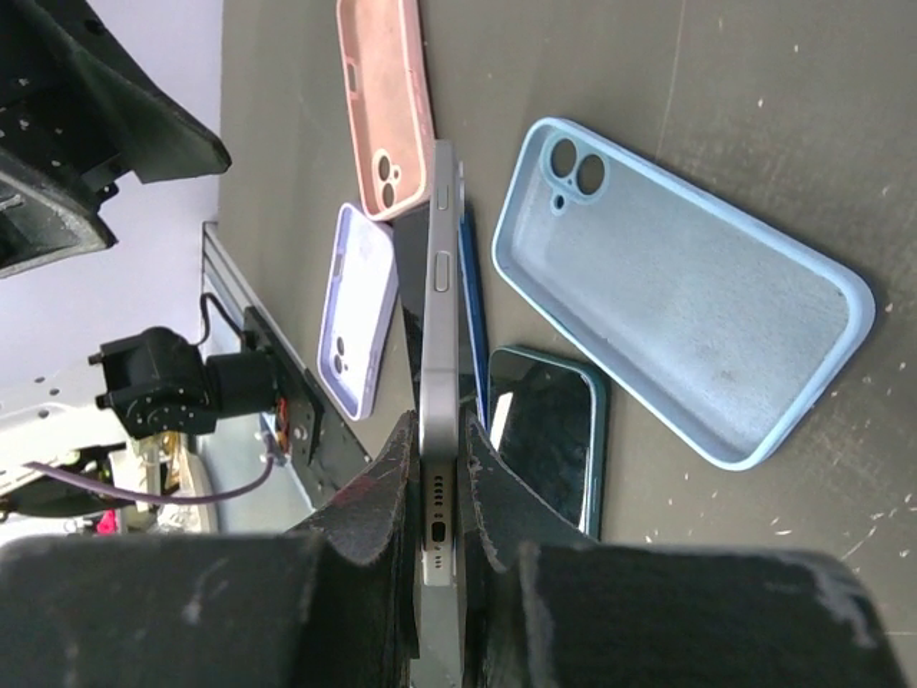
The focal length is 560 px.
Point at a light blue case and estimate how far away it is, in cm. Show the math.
Pixel: (718, 318)
Edges: (617, 382), (716, 199)
Apparent size = √((716 − 617)² + (382 − 199)²) = 208 px
Real size ≈ 7.6 cm
Depth = focal length × real size ÷ apparent size = 560 × 7.6 ÷ 208 = 20.5 cm
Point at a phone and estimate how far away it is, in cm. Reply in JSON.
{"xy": [437, 409], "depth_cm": 11.0}
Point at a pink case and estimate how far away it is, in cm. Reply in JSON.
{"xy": [377, 29], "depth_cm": 34.6}
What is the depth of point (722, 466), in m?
0.190
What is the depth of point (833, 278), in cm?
15.6
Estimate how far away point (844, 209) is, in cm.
16.1
